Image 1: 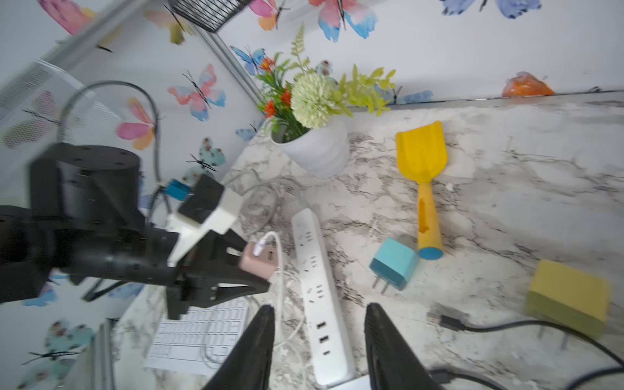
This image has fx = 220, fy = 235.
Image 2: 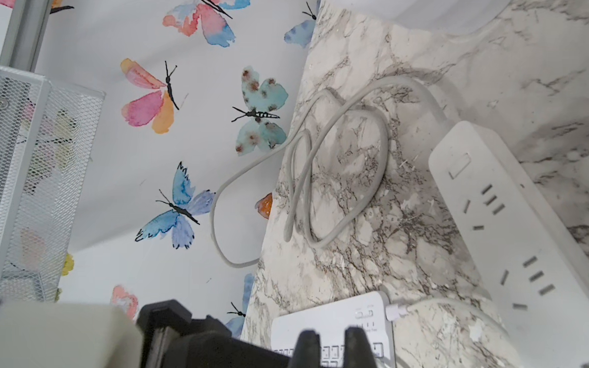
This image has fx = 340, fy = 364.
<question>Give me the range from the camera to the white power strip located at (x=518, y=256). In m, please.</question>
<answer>0.157m</answer>
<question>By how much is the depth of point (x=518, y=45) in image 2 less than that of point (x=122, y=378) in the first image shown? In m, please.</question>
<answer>0.230m</answer>
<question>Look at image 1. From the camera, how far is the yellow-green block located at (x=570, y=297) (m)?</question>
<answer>0.174m</answer>
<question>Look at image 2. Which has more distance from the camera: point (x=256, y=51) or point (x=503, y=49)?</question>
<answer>point (x=256, y=51)</answer>
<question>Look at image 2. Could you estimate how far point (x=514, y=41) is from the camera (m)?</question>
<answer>0.204m</answer>
